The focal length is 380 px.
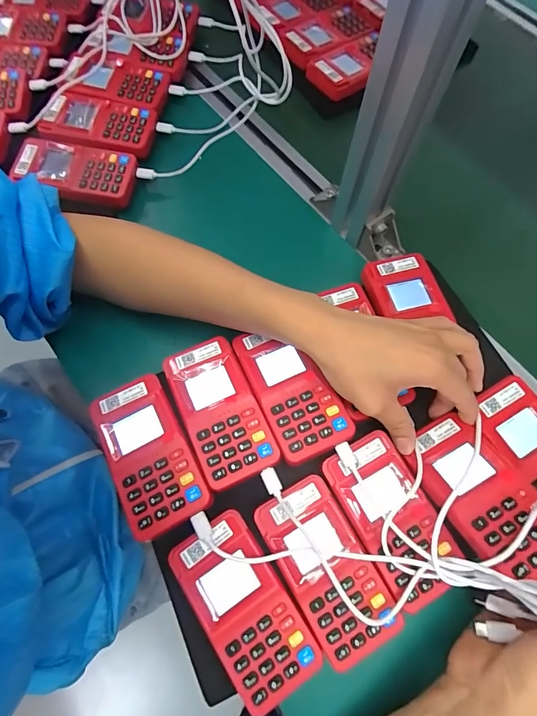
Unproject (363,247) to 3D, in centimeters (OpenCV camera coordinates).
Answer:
(9.9, -11.4, 39.4)

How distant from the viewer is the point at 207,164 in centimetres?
43.6

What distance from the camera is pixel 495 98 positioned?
53.4 centimetres

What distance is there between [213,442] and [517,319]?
561 millimetres

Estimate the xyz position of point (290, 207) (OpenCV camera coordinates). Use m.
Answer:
(0.025, -0.167, 0.422)

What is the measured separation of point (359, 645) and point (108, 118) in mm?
539

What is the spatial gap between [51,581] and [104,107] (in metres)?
0.495

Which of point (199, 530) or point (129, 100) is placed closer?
point (199, 530)

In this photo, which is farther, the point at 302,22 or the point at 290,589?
the point at 302,22

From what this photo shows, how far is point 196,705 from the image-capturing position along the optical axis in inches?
34.99

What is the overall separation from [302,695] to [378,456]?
0.611 feet

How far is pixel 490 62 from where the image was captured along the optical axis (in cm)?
51.2

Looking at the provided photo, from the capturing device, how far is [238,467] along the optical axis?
0.290 m

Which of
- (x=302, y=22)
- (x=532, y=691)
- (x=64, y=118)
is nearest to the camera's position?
(x=532, y=691)

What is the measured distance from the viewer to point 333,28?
471 millimetres

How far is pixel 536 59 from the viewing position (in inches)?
20.13

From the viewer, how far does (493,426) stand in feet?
1.017

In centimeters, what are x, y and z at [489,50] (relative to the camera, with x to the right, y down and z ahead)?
(29.4, -40.9, 50.5)

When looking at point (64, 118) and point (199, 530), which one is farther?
point (64, 118)

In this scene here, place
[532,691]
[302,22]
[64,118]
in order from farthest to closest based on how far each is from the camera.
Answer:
[302,22], [64,118], [532,691]

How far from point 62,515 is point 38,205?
1.033ft

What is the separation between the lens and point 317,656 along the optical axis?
262 millimetres

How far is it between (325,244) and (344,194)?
0.056 metres
